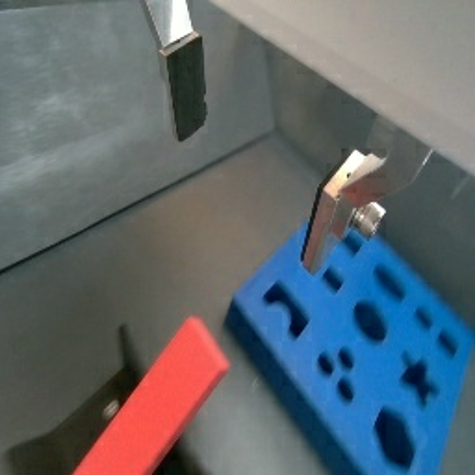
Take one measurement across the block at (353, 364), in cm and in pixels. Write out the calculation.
Physical size: about 23.9 cm
Opposite edges: (296, 421), (430, 290)
Apparent size = sqrt((430 - 296)^2 + (421 - 290)^2) = 187 px
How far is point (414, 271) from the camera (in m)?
0.472
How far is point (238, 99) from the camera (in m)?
0.531
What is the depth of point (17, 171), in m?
0.327
